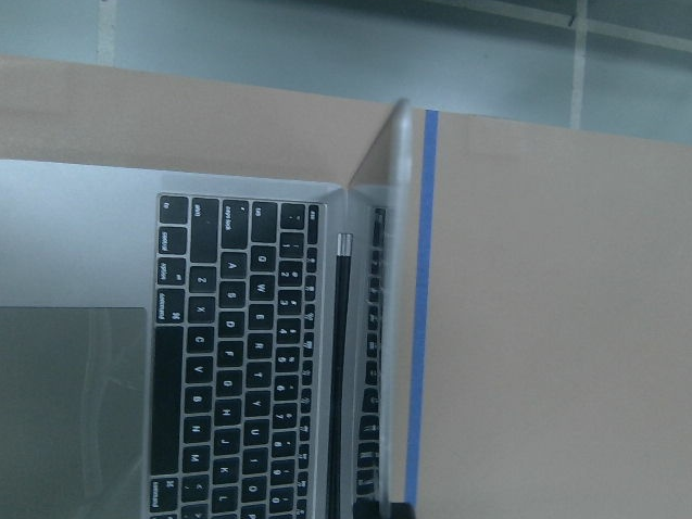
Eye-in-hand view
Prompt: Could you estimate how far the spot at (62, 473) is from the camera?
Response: About 29.9 centimeters.

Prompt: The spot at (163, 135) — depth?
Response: About 32.3 centimeters.

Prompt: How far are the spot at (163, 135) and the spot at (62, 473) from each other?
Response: About 21.6 centimeters.

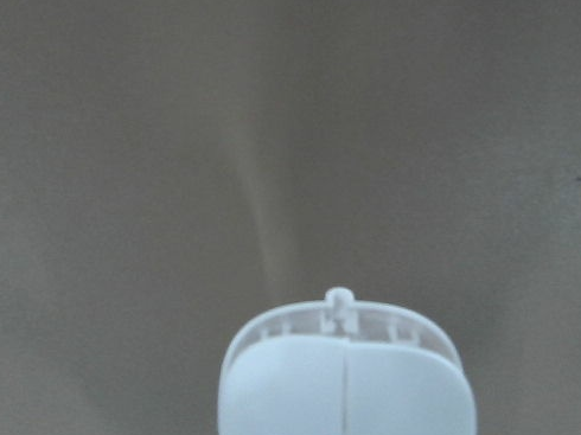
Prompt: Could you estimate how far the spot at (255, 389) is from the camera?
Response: About 13.4 centimeters.

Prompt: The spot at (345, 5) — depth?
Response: About 14.6 centimeters.

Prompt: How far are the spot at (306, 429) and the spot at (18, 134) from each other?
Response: About 10.8 centimeters.

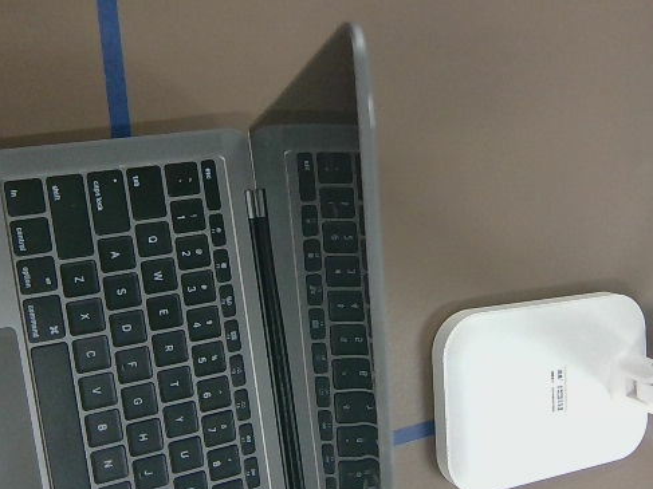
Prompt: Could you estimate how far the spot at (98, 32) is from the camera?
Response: About 32.0 centimeters.

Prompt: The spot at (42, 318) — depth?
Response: About 30.7 centimeters.

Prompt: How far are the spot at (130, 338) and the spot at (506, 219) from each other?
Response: About 24.7 centimeters.

